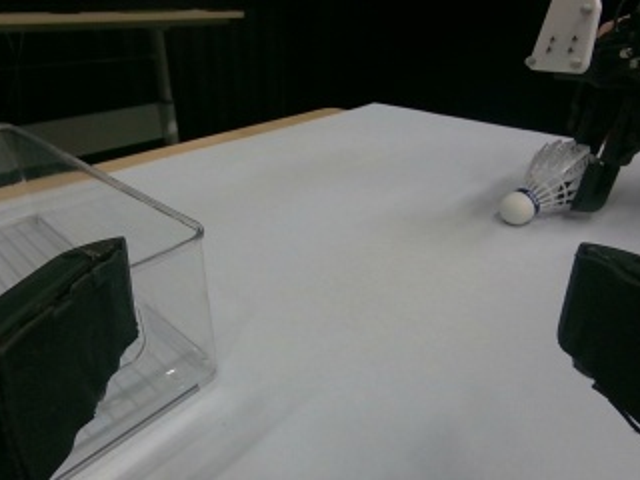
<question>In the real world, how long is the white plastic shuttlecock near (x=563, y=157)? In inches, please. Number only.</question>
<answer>3.2</answer>
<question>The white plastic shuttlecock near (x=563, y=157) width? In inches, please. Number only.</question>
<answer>1.5</answer>
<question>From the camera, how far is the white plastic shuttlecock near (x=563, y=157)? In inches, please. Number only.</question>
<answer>13.8</answer>
